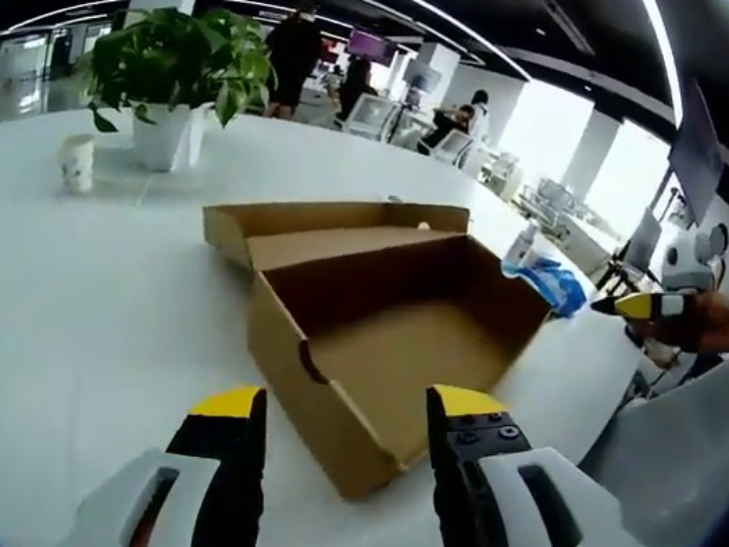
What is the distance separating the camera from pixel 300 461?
0.178m

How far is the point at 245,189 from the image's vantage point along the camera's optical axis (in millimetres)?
452

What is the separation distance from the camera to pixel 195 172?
1.447ft

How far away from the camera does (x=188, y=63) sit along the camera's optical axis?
0.277 meters

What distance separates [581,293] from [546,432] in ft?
1.229

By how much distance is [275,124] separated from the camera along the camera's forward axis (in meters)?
0.869

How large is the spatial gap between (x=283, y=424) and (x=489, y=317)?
29.0 centimetres

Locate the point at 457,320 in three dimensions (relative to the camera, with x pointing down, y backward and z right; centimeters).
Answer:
(6.1, -36.8, 12.2)

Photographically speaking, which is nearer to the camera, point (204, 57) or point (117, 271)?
point (117, 271)

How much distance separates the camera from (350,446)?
0.467 feet

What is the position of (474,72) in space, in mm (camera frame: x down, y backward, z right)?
(-4510, -5180, 2575)

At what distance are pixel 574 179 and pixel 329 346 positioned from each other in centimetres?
533.8

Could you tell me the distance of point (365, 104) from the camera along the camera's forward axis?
239.3cm

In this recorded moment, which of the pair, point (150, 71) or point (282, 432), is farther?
point (150, 71)

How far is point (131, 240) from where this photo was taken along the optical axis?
26.8cm

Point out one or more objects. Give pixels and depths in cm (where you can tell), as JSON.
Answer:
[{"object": "potted plant", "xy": [179, 64], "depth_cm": 27.0}, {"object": "paper cup", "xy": [77, 163]}, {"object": "brown cardboard shoe box", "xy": [379, 347], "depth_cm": 28.8}, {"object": "white table", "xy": [61, 304]}]

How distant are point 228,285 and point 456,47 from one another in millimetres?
7254

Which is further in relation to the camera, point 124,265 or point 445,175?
point 445,175
